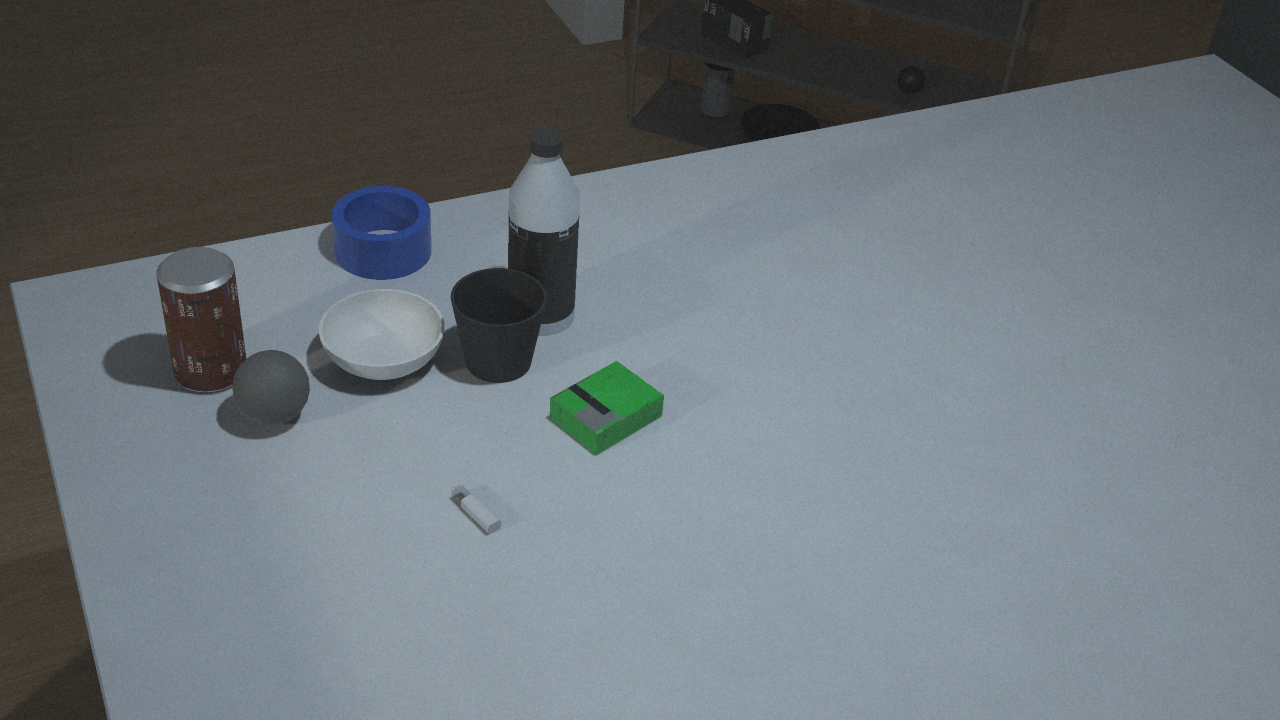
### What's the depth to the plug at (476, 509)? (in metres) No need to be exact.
Approximately 1.3 metres

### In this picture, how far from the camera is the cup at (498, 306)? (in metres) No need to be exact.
Approximately 1.4 metres

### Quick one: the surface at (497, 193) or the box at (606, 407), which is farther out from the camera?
The surface at (497, 193)

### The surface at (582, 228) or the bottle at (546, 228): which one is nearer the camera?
The bottle at (546, 228)

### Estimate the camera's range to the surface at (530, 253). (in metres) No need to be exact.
Approximately 1.4 metres

